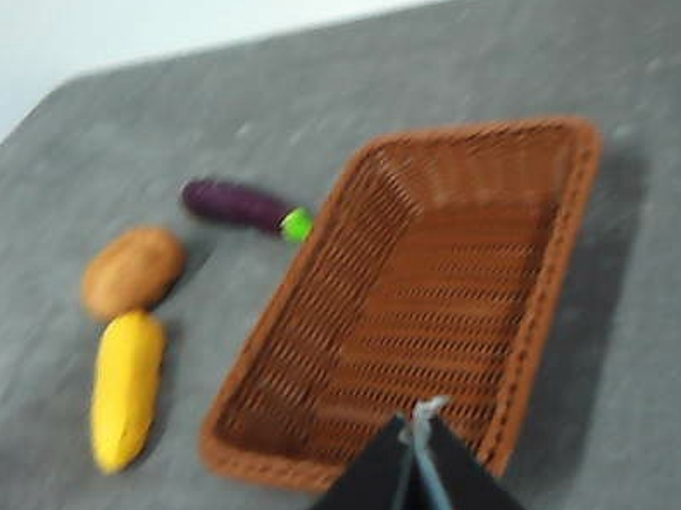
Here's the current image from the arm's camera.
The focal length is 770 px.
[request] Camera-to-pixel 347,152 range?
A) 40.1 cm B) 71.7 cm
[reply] B) 71.7 cm
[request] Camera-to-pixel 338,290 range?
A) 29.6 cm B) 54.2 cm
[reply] B) 54.2 cm
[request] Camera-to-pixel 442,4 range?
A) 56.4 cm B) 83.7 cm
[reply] B) 83.7 cm
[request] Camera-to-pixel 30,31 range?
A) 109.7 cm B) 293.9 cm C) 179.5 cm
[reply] A) 109.7 cm
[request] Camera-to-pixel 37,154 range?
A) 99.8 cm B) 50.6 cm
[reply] A) 99.8 cm
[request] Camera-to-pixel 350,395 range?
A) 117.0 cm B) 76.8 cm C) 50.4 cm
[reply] C) 50.4 cm
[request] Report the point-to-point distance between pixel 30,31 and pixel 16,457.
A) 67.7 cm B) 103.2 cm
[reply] A) 67.7 cm
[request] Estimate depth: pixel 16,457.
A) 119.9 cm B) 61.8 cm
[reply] B) 61.8 cm
